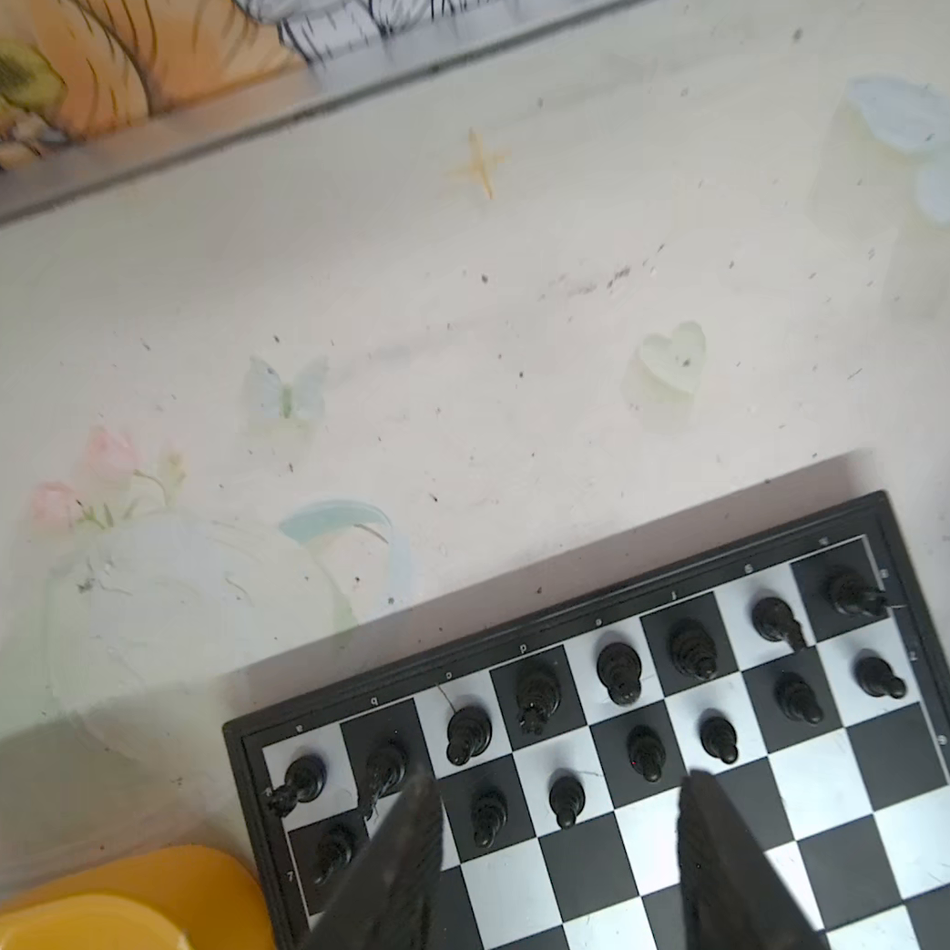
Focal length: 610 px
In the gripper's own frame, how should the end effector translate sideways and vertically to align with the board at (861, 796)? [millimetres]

right by 133 mm and down by 154 mm

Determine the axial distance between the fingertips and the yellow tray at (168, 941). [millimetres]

about 70 mm

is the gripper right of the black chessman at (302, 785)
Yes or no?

yes

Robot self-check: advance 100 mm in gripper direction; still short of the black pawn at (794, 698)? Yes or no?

yes

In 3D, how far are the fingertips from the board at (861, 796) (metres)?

about 0.234 m

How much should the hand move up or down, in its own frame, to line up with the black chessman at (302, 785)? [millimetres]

down by 151 mm

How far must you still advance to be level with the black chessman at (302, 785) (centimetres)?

about 12.2 cm

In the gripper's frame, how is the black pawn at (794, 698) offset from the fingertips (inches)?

right by 4.0 in, down by 4.6 in and forward by 5.2 in

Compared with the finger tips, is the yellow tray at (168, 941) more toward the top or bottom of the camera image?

bottom

